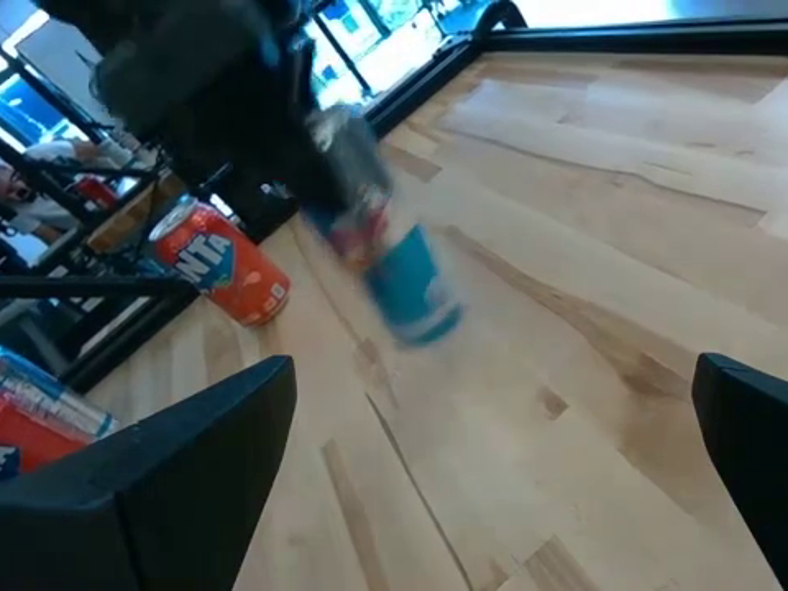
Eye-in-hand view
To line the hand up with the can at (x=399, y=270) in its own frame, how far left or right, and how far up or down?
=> Move 3.7 cm left and 3.1 cm down.
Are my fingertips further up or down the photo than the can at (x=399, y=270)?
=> The fingertips are further down in the photo.
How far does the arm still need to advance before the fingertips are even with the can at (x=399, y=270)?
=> 17.2 cm ahead.
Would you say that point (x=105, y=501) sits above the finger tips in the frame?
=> No.
